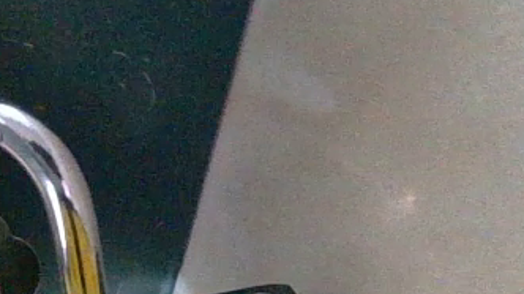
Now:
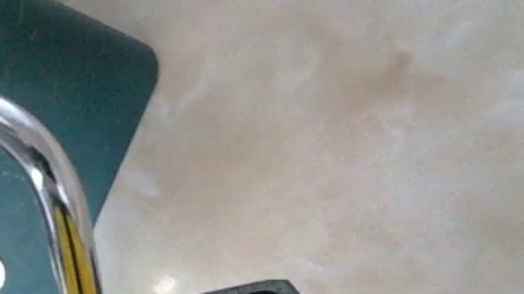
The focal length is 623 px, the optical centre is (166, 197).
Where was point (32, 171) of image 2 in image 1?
moved
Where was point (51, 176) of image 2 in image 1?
moved
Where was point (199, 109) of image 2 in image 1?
out of view
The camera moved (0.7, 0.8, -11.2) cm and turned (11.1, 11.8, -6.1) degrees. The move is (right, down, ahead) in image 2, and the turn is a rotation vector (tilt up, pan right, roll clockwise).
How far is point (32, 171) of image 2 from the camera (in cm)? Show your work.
Same point in image 1: it moved, so can't triangulate
Depth ≈ 7.4 cm
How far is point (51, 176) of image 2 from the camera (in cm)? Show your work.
Same point in image 1: it moved, so can't triangulate
Depth ≈ 7.4 cm
